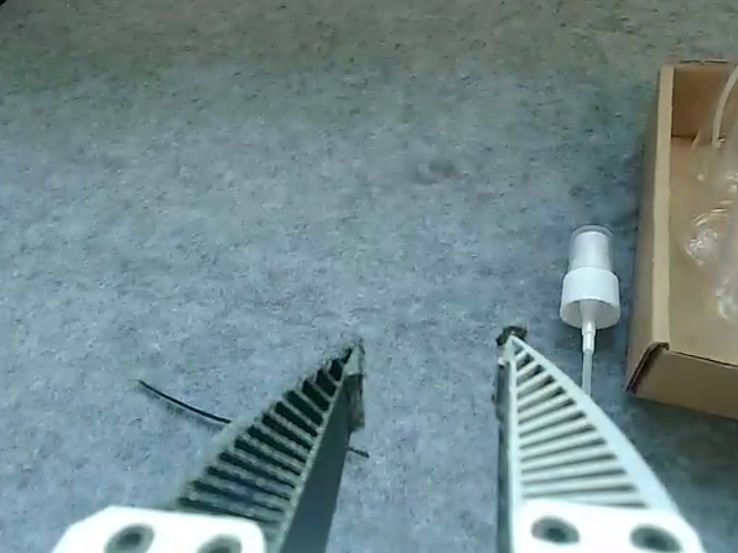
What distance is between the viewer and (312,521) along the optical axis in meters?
0.097

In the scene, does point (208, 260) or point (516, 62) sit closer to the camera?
point (208, 260)

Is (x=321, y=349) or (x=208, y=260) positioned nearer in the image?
(x=321, y=349)

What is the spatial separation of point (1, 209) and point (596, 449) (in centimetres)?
35.7

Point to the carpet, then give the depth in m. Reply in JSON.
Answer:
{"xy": [233, 165], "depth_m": 0.325}

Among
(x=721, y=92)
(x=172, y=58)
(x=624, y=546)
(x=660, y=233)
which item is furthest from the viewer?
(x=172, y=58)

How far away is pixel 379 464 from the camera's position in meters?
0.215

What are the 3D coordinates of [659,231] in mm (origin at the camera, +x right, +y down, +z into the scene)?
(107, -16, 205)

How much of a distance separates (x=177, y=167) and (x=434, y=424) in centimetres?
21.5

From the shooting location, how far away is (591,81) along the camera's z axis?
31.8cm

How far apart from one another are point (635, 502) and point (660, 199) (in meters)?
0.164

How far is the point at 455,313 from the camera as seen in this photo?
0.809 feet

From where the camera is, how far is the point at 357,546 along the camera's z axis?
200 mm

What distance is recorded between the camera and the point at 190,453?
230 millimetres

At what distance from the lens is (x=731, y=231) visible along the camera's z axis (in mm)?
246

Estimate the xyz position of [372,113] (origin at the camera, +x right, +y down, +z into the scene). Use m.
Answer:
(0.002, -0.097, 0.332)

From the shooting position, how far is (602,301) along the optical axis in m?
0.216

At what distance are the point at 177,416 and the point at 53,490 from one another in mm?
55
